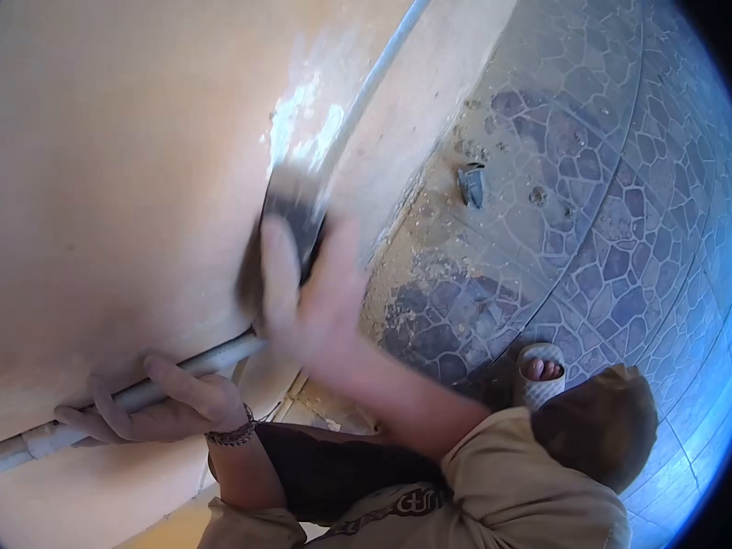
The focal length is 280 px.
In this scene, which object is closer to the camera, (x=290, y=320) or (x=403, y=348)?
(x=290, y=320)

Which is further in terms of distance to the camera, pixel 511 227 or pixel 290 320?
pixel 511 227

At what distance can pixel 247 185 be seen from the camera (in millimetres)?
154

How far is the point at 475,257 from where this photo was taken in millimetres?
463

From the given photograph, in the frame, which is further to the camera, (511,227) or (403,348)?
(403,348)

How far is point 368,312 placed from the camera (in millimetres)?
559

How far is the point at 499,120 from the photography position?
0.40 metres

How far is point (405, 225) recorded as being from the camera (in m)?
0.50

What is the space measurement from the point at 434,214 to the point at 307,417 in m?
0.61

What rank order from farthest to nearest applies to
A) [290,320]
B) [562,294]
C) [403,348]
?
[403,348] > [562,294] > [290,320]

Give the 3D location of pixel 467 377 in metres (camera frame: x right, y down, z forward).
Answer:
(0.205, 0.201, 0.506)

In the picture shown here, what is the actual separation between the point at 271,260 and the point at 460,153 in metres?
0.40

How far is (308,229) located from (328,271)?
0.03m

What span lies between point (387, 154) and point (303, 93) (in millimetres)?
177

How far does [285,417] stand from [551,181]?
0.84 m

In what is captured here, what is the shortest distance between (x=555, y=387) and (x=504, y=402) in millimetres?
125

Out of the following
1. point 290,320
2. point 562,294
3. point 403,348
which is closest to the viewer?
point 290,320

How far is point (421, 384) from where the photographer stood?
253mm

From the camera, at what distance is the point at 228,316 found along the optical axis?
226 mm

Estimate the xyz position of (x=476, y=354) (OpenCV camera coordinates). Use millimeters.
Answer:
(212, 152, 492)

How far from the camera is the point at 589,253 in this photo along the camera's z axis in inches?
14.91

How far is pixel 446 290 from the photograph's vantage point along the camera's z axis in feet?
1.62

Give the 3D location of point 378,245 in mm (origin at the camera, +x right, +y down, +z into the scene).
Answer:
(23, -52, 508)
